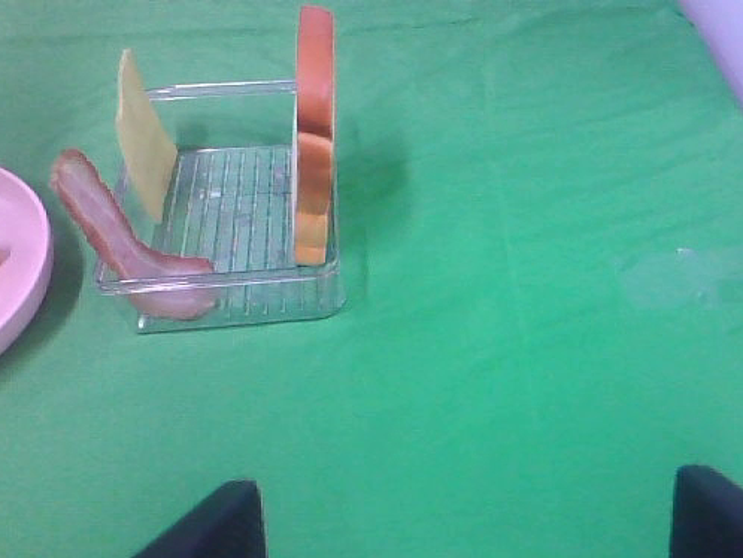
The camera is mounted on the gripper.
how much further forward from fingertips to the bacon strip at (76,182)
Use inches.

12.0 inches

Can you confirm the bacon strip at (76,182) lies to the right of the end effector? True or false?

false

